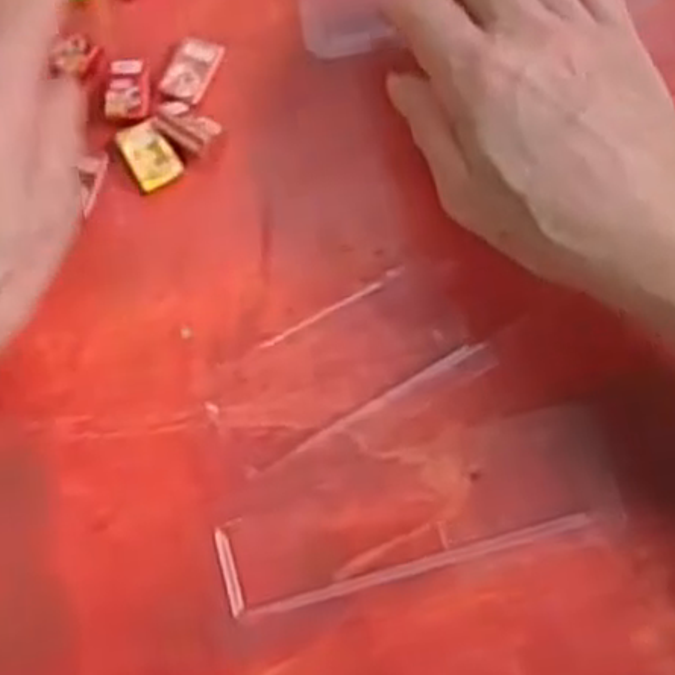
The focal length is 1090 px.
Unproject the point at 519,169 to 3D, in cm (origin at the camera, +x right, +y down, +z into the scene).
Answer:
(5.5, -5.1, 32.6)

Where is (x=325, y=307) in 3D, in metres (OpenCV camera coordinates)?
(-0.004, -0.011, 0.396)

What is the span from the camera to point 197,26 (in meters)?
0.417

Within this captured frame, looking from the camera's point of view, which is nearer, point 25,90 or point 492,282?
point 25,90

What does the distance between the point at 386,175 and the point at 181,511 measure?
0.141 metres

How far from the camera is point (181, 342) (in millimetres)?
394

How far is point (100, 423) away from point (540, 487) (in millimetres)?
153

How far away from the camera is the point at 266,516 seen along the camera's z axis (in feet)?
1.236

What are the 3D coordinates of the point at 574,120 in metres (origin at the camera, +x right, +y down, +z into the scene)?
(0.071, -0.065, 0.325)

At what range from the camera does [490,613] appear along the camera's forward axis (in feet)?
1.226

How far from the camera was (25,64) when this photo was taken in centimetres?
34.4

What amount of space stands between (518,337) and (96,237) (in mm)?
157

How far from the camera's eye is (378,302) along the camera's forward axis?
1.297 feet

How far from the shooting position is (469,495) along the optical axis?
0.382 m

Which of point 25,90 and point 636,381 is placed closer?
point 25,90

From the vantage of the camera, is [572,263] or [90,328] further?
[90,328]

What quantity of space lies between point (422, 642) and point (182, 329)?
0.133 meters

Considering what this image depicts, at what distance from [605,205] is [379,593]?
14.8 cm

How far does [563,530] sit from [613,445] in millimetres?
33

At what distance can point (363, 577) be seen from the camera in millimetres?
375

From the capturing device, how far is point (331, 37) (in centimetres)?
41.3
